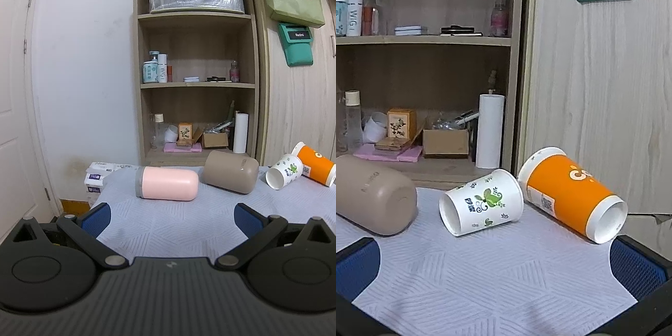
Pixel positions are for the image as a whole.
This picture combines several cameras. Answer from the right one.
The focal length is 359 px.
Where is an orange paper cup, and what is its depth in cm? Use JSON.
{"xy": [570, 201], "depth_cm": 41.9}
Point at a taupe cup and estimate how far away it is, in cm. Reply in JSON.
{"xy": [368, 194], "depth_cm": 36.5}
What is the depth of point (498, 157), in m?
0.87
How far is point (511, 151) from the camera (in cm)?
80.9
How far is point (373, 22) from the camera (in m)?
0.80
